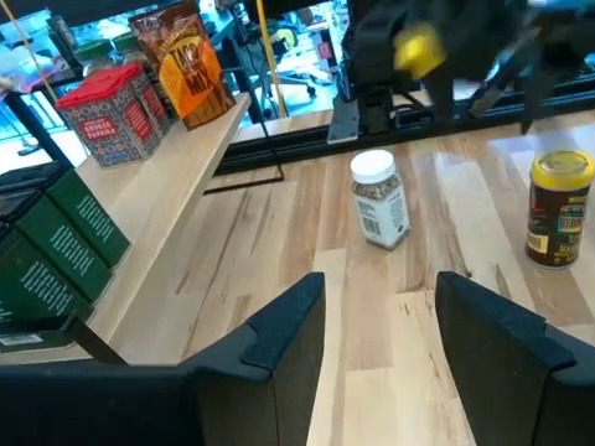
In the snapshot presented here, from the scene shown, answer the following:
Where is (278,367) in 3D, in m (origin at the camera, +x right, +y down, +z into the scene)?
(-0.003, 0.022, 0.062)

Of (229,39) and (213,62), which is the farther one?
(229,39)

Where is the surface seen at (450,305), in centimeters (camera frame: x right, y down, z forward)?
(3.6, 1.9, 9.1)

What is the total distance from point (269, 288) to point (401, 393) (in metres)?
0.198

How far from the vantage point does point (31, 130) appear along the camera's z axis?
2.603 metres

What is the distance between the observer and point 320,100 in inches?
114.04

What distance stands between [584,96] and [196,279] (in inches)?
24.13

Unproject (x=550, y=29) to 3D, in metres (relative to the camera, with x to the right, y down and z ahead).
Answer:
(0.159, -0.122, 0.236)

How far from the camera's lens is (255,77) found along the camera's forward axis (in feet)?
7.572

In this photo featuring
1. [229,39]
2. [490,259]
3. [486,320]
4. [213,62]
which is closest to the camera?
[486,320]

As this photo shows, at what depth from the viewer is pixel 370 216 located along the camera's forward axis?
0.431 m

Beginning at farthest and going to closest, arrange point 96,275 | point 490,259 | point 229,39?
point 229,39 > point 490,259 > point 96,275

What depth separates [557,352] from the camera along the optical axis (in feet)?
0.192

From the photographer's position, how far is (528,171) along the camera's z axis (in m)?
0.488

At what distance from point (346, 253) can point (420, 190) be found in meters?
0.143

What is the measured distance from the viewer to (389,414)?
31.4cm

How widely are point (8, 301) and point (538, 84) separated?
1.160ft

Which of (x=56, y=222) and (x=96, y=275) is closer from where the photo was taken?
(x=56, y=222)

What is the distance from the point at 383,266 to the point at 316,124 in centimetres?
37.7

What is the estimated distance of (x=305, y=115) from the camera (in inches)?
30.94

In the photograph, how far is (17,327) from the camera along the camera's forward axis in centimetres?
24.9

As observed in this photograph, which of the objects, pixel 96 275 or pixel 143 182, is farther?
pixel 143 182

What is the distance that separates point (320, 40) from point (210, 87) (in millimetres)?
3190
